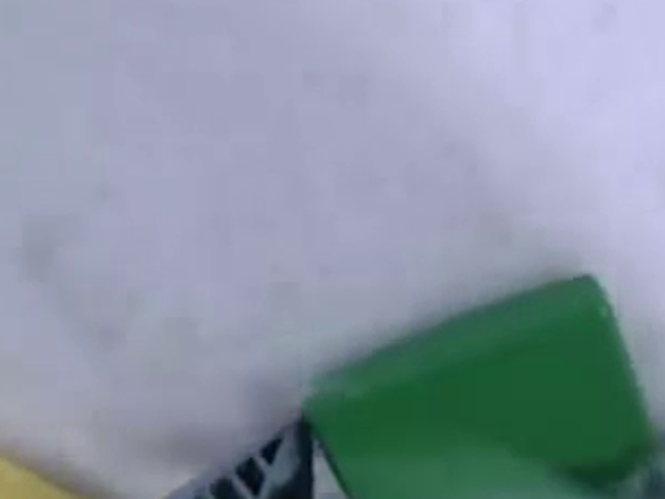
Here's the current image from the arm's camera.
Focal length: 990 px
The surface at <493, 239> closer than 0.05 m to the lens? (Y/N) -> N.
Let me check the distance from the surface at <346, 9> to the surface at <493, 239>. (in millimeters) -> About 32 mm.
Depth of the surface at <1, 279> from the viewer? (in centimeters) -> About 11.8 cm.
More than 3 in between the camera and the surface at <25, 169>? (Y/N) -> Y.
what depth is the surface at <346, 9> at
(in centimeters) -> About 11.0 cm.
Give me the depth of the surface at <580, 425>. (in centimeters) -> About 11.3 cm.
